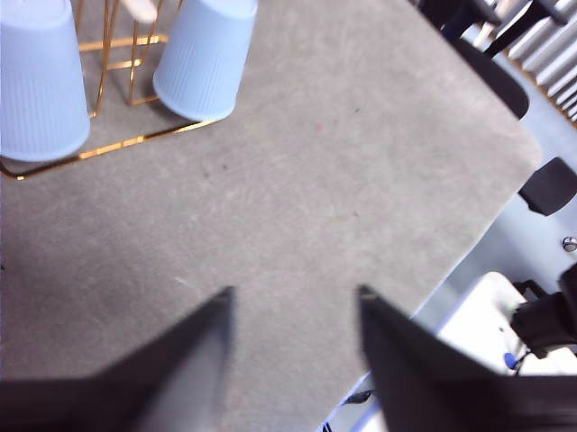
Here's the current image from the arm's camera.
how far away is the rack seen at [117, 143] from the camera in this shot
I need it in mm. Leave out the unit. -> 404
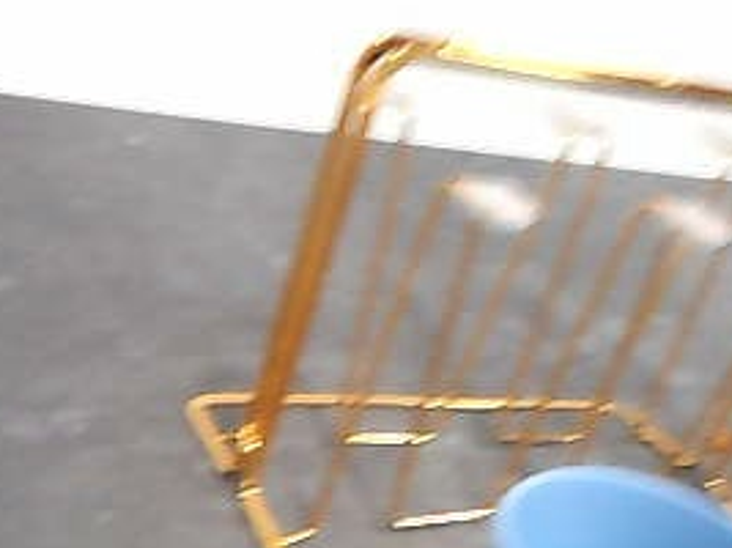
how far away is pixel [206, 516] from the camera in this shot
I need it in mm. Leave out the unit. -> 437
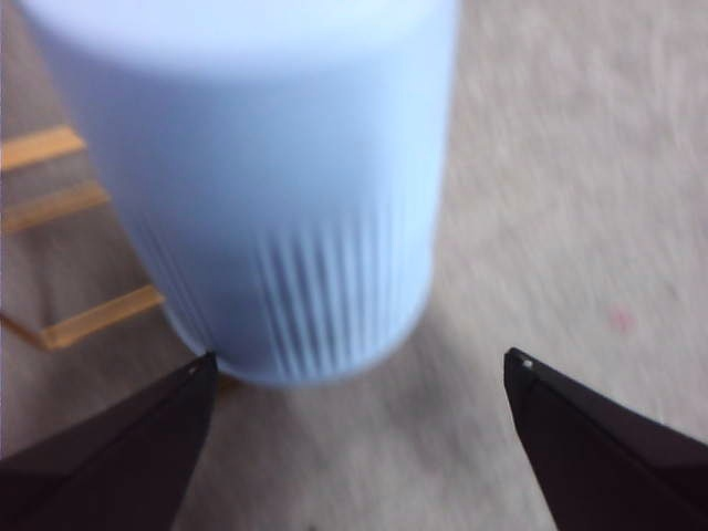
how far away is pixel [230, 210] from the camera in this shot
I need it in mm. Leave out the unit. -> 96
